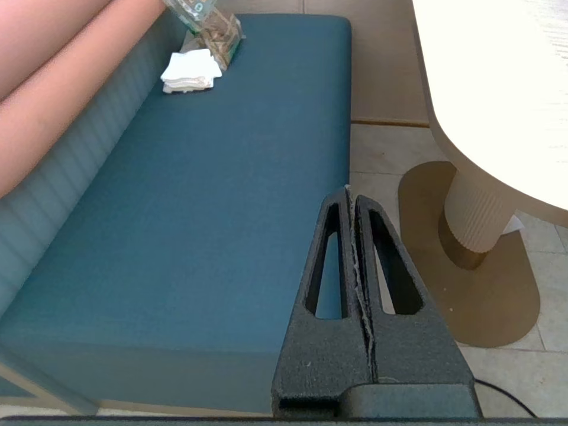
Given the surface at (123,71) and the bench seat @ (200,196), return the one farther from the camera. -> the surface at (123,71)
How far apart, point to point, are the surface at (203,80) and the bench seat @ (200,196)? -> 15.8in
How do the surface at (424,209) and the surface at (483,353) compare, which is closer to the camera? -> the surface at (483,353)
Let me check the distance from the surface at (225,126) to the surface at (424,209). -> 28.5in
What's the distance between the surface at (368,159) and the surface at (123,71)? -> 36.1in
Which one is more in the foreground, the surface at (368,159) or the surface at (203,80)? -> the surface at (203,80)
